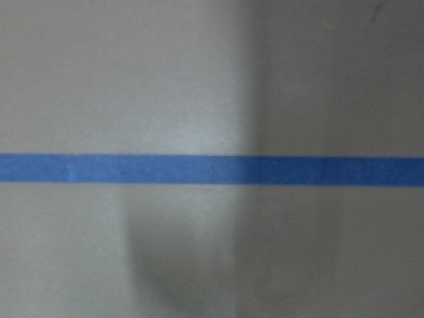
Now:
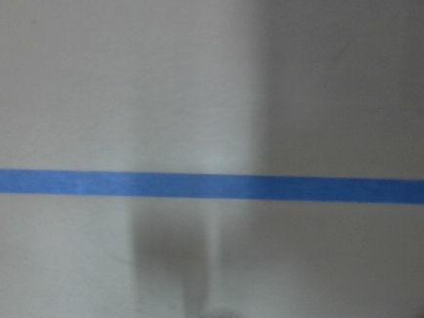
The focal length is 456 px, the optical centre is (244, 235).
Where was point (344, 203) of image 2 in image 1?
[398, 186]
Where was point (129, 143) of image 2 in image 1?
[129, 117]
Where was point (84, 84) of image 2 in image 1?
[70, 43]
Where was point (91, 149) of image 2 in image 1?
[83, 126]
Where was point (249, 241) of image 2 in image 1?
[279, 236]
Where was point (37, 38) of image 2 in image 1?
out of view
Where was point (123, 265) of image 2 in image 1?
[127, 266]
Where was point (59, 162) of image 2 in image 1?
[45, 144]
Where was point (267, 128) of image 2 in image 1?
[300, 94]
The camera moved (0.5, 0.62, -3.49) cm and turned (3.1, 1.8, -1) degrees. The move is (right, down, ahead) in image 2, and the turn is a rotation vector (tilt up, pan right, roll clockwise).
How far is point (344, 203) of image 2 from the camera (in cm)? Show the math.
Same point in image 1: (398, 186)
Lens distortion: small
With the camera's turn undone = (398, 186) rotated by (-3.1, -1.8, 1) degrees = (382, 214)
Disparity in x = 382 - 344 = 38 px
Pixels from centre = 382 - 244 = 138 px
Depth = (focal length · move right - pixels from centre · move ahead) / disparity = (456 · 0.5 - 138 · (-3.49)) / 38 = (228 - (-481.62)) / 38 = 709.62 / 38 = 18.7 cm
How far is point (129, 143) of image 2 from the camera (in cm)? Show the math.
Same point in image 1: (129, 117)
Lens distortion: small
With the camera's turn undone = (129, 117) rotated by (-3.1, -1.8, 1) degrees = (117, 140)
Disparity in x = 117 - 129 = -12 px
Pixels from centre = 117 - 244 = -127 px
Depth = (focal length · move right - pixels from centre · move ahead) / disparity = (456 · 0.5 - (-127) · (-3.49)) / (-12) = (228 - 443.23) / (-12) = -215.23 / (-12) = 17.9 cm
